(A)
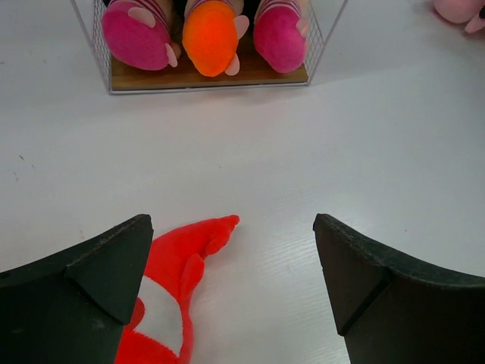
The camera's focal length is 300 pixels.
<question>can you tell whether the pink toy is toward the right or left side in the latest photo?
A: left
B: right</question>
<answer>A</answer>
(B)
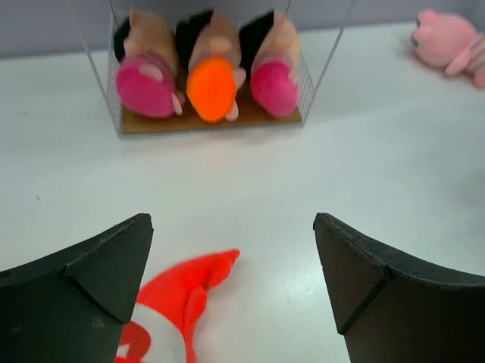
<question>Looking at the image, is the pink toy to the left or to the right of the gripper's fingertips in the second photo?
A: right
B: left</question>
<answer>B</answer>
